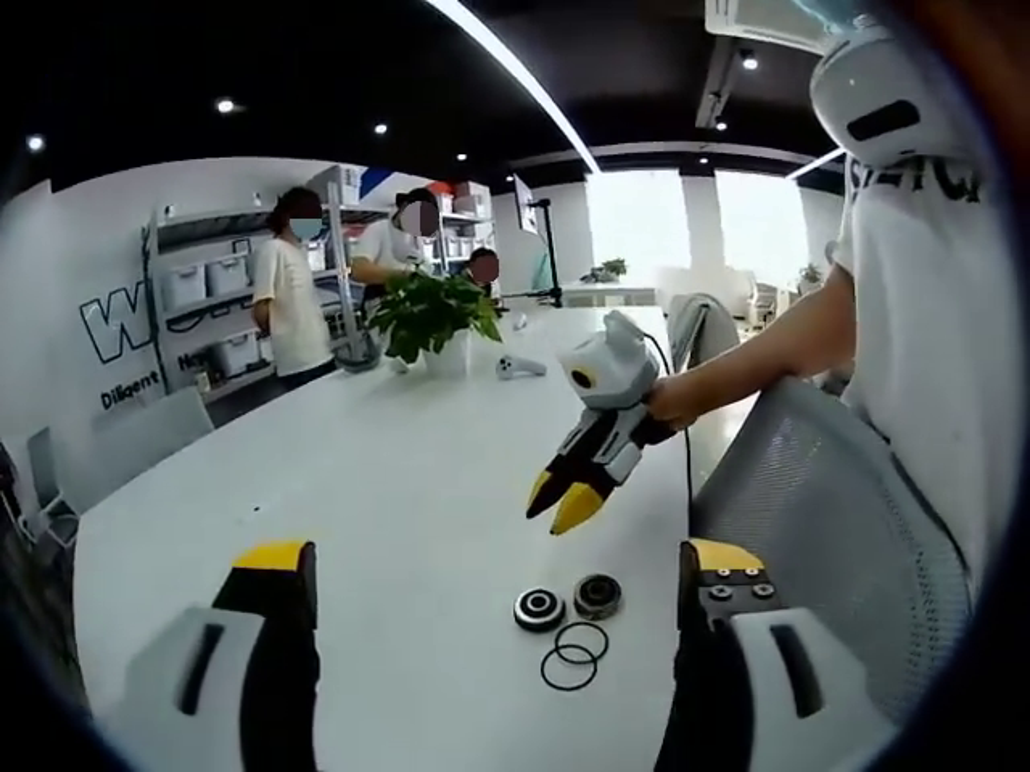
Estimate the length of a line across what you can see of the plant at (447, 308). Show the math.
Physical span ≈ 33.0 cm
Opposite edges: (373, 327), (489, 299)
Apparent span = √((489 - 373)² + (327 - 299)²) = 119 px
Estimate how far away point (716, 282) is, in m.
4.547
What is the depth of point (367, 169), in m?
2.978
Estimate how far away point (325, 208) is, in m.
2.088
